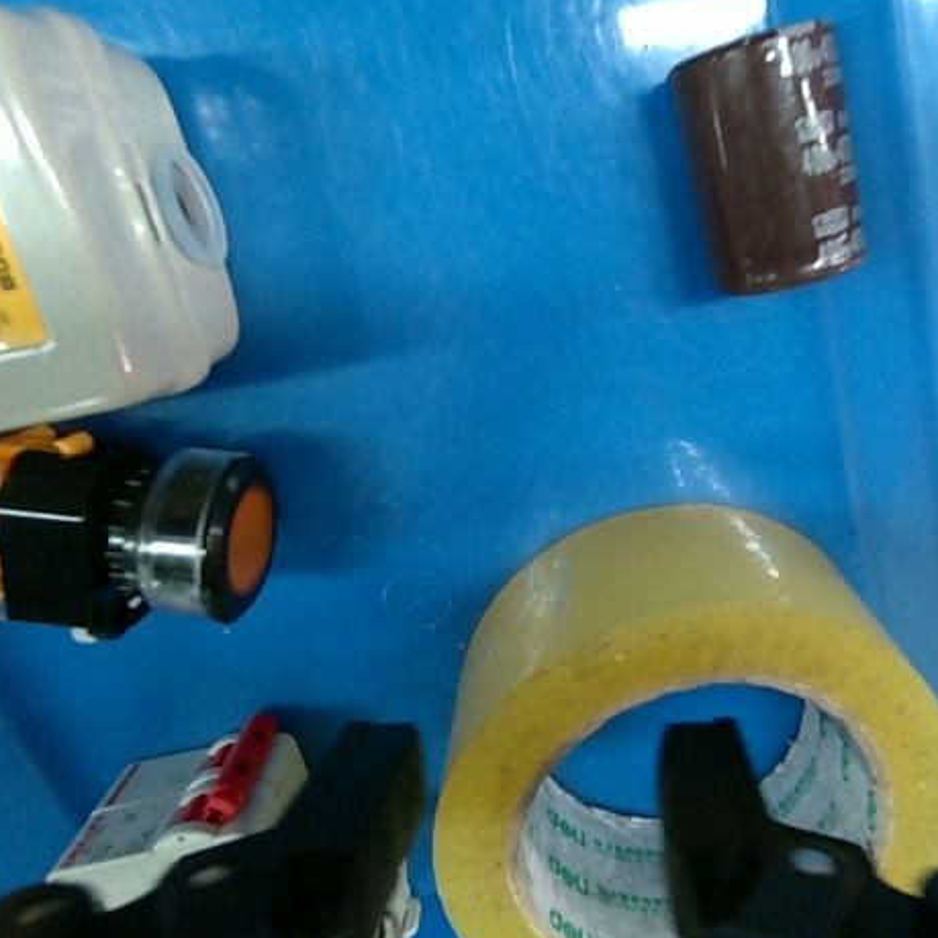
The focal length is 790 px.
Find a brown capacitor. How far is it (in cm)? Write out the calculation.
Location: (771, 162)
Endpoints: (748, 38), (800, 284)
Span in pixels = √((800 - 748)² + (284 - 38)²) = 251 px
Physical span ≈ 4.2 cm
Distance from the camera = focal length × physical span / span in pixels = 790 × 4.2 / 251 = 13.2 cm
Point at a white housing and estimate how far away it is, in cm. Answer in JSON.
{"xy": [52, 236], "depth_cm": 11.1}
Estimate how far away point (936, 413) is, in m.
0.157
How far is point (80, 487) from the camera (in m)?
0.149
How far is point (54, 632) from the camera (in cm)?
18.8
